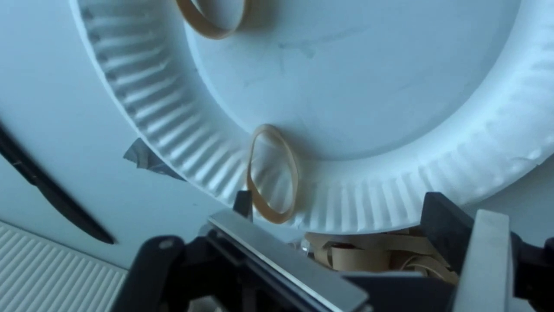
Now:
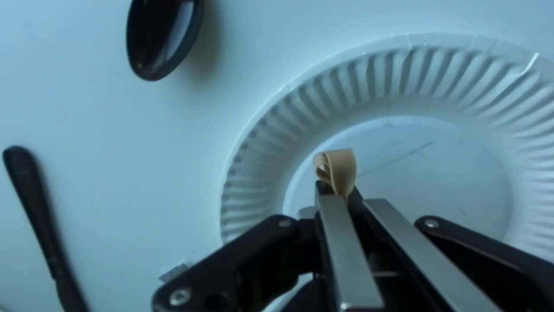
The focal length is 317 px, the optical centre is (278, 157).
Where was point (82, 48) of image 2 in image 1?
out of view
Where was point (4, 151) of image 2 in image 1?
out of view
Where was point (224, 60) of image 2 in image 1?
out of view
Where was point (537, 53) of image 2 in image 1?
out of view
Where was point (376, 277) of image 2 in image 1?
on the gripper
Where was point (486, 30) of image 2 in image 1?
out of view
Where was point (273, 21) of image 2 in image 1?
out of view
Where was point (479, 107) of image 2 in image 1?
out of view
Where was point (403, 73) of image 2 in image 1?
out of view
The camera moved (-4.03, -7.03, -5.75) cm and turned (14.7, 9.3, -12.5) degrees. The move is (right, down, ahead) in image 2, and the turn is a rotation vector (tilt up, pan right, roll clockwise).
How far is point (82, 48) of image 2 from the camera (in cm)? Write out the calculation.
In image 1: out of view, so can't triangulate
Depth: about 17.9 cm
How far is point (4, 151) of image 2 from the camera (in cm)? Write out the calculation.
In image 1: out of view, so can't triangulate
Depth: about 20.8 cm
